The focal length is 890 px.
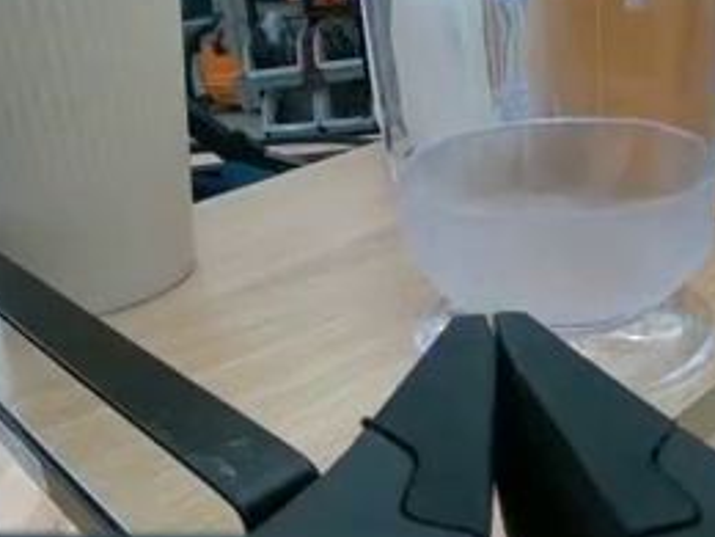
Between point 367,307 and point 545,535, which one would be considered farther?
point 367,307

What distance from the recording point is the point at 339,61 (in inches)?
97.39

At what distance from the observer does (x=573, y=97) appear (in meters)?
0.16

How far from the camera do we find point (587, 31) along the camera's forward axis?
15.9 centimetres

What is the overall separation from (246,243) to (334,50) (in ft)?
7.62

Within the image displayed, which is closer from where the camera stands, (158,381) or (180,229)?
(158,381)

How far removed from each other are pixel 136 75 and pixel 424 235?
8.9cm

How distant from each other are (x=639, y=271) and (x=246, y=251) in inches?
4.77

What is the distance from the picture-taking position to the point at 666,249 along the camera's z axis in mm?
178

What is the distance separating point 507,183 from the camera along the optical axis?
0.17 metres

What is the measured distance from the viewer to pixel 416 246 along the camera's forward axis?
190mm

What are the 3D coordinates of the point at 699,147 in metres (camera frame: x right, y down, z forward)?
(0.069, -0.024, 0.174)

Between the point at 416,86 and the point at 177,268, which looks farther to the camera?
the point at 177,268

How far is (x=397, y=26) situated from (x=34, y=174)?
10.3cm

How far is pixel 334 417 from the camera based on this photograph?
176 millimetres

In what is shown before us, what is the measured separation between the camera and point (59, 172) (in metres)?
0.22

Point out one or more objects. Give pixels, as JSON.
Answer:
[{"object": "clear cup", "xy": [559, 141]}]

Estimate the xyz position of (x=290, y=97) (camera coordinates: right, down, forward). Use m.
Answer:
(-0.195, -0.500, 2.588)
